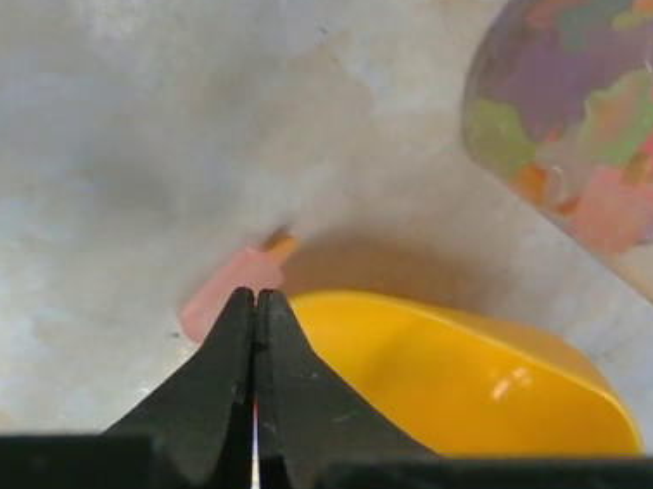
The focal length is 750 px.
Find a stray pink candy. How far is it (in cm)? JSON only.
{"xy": [619, 209], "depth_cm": 15.8}
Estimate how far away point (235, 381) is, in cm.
9.6
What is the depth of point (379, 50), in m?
0.164
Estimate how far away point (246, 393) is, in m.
0.095
